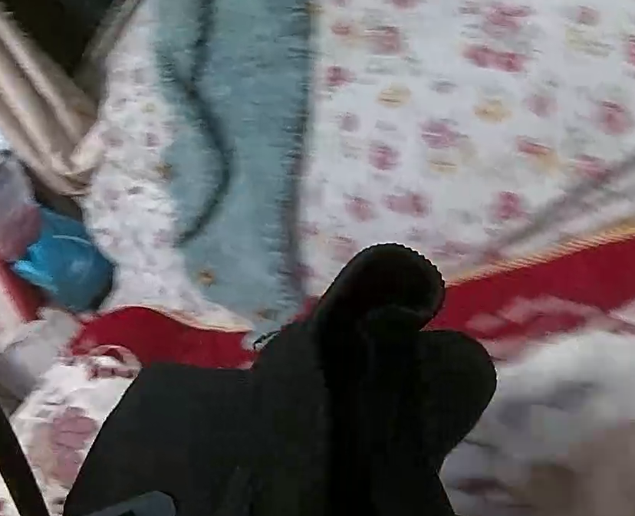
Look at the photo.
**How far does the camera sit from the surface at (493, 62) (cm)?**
36.2

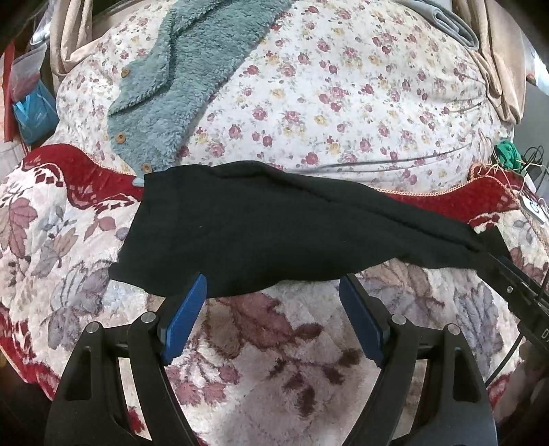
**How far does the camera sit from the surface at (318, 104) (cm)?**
36.9

